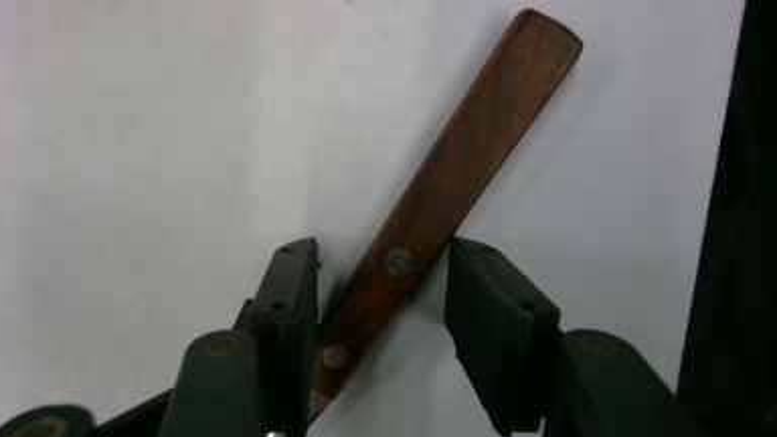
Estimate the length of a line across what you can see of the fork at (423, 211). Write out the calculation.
True span ~ 1.5 cm
Opposite edges: (402, 197), (454, 231)
Apparent span = sqrt((454 - 402)**2 + (231 - 197)**2) = 62 px
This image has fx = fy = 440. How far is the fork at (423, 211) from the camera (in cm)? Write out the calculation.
Distance from the camera = focal length * true span / apparent span = 440 * 1.5 / 62 = 10.6 cm
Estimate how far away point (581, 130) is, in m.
0.104
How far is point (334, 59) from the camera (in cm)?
10.4
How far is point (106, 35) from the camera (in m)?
0.106
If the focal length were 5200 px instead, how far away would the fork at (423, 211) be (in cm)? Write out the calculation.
Distance from the camera = focal length * true span / apparent span = 5200 * 1.5 / 62 = 125.8 cm
